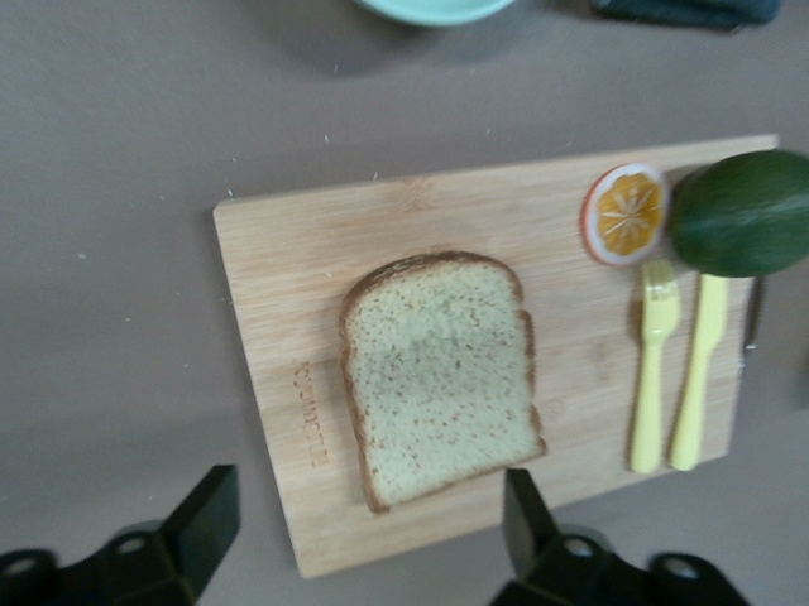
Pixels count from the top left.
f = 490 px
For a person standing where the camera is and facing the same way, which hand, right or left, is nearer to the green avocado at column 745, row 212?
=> right
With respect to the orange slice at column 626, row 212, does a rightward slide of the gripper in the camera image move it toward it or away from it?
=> toward it
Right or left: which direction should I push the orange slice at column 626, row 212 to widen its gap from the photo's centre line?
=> right
